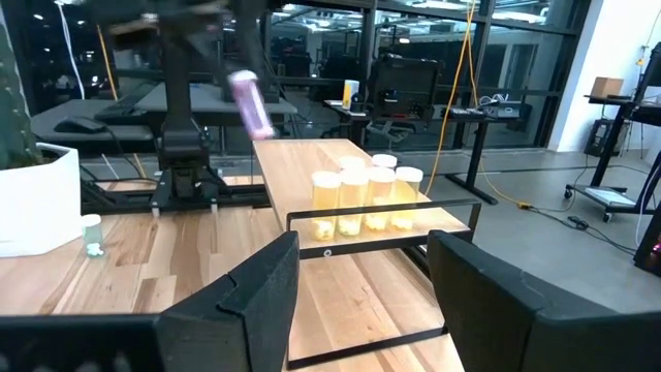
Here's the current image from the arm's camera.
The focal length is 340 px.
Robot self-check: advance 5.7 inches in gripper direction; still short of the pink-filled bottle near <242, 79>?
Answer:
yes
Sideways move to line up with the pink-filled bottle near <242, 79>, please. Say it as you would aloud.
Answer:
left: four inches
